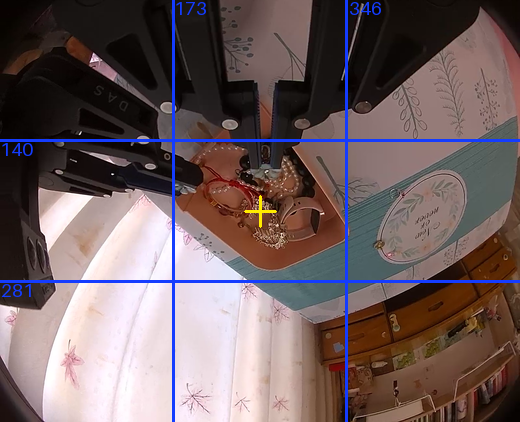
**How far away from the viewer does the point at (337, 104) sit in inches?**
It's 2.5 in away.

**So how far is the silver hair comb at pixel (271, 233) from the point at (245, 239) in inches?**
They're about 1.7 in apart.

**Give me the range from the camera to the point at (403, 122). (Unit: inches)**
The camera is 6.6 in from the point at (403, 122).

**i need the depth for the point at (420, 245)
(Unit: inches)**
11.4 in, roughly.

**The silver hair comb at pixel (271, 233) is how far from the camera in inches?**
Approximately 9.5 in.

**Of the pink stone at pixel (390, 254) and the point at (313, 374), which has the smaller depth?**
the pink stone at pixel (390, 254)

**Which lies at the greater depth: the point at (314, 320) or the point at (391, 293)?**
My answer is the point at (314, 320).

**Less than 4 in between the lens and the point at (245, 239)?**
Nope

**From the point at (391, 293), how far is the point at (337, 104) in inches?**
They're about 19.8 in apart.

